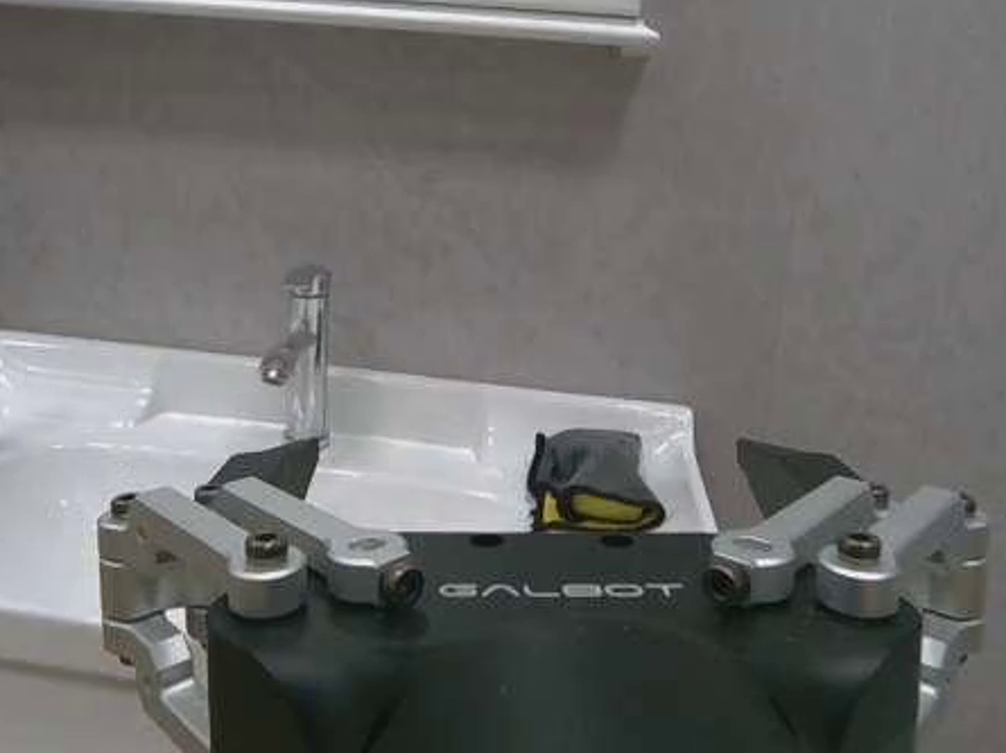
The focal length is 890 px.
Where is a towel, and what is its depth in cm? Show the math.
Position in the image: (593, 485)
Edges: (527, 481), (645, 481)
Size in the image = 645 − 527 = 118 px
Actual size ≈ 11.2 cm
Distance from the camera = focal length × actual size ÷ size in the image = 890 × 11.2 ÷ 118 = 84.5 cm
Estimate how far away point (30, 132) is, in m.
1.000
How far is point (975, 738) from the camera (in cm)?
97.8
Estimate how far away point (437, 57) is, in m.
0.940
